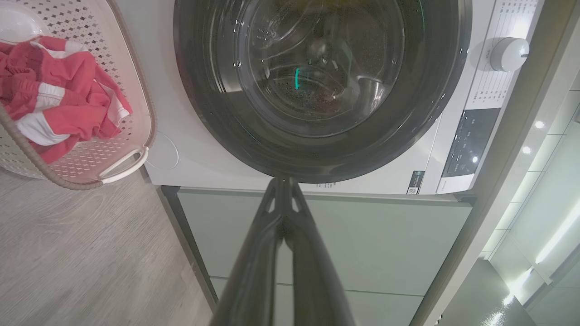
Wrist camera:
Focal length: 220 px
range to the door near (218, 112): 17.6in
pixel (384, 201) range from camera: 22.7in
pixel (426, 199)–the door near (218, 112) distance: 21.3in
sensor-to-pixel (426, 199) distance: 22.1in
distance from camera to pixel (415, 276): 28.0in
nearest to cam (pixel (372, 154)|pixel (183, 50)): pixel (183, 50)
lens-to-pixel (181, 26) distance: 14.8in
